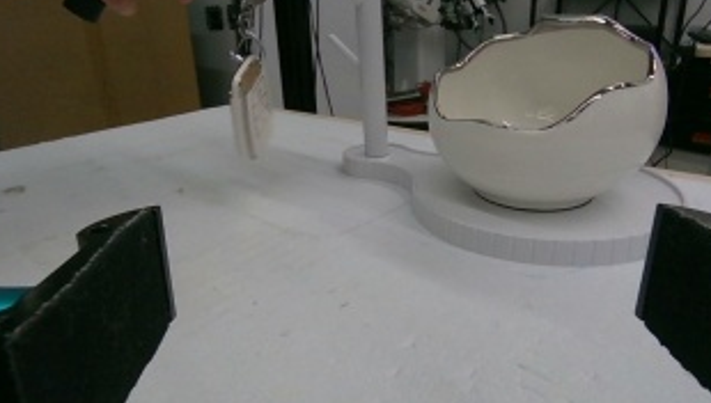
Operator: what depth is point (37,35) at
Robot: 1355 mm
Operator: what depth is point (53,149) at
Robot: 564 mm
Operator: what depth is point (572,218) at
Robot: 282 mm
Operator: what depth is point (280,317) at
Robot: 230 mm
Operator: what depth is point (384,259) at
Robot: 277 mm
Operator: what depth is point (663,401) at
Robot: 171 mm
